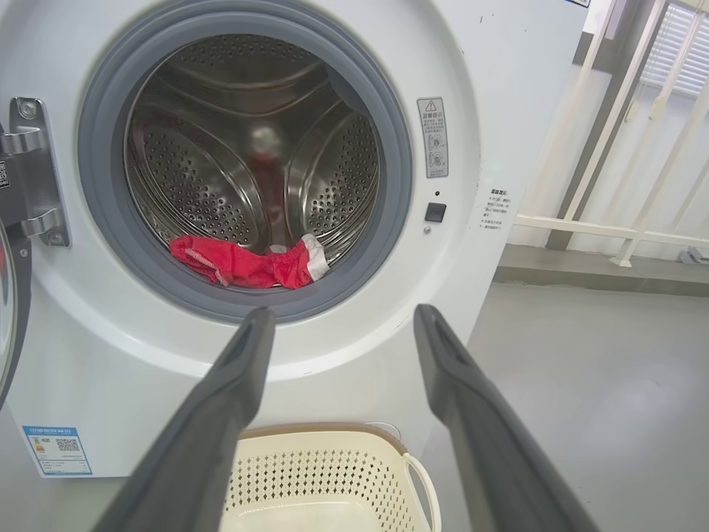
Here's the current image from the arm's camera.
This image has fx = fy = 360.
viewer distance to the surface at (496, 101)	0.363 meters
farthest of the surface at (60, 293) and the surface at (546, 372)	the surface at (546, 372)
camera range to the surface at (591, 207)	1.605 meters
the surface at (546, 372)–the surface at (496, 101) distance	0.837 meters
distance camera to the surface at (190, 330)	0.430 meters
